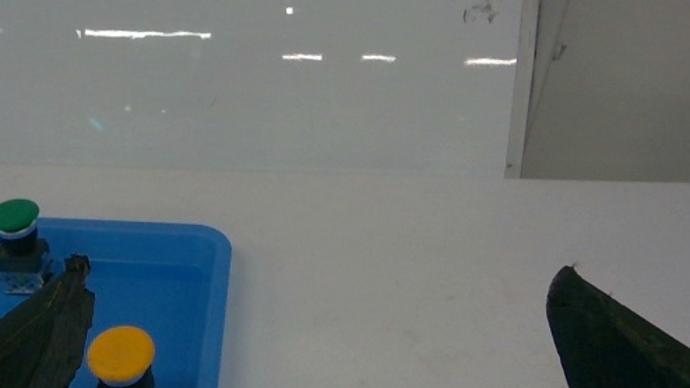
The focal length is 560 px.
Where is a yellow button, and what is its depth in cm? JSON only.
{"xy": [122, 352], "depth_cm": 32.5}
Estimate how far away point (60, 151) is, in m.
0.666
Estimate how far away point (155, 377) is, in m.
0.398
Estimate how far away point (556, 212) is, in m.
0.610
